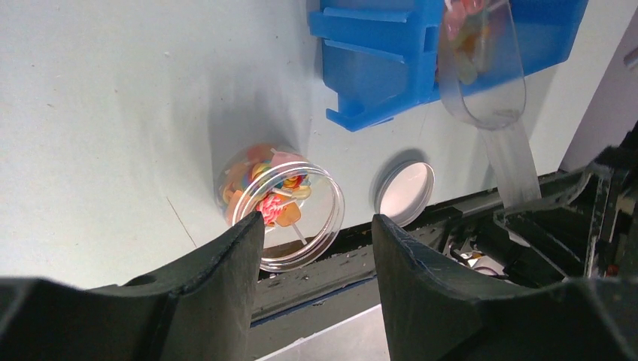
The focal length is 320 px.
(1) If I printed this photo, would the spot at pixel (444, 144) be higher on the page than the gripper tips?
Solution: yes
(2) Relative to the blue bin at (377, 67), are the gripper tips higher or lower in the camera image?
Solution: lower
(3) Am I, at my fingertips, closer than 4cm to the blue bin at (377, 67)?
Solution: no
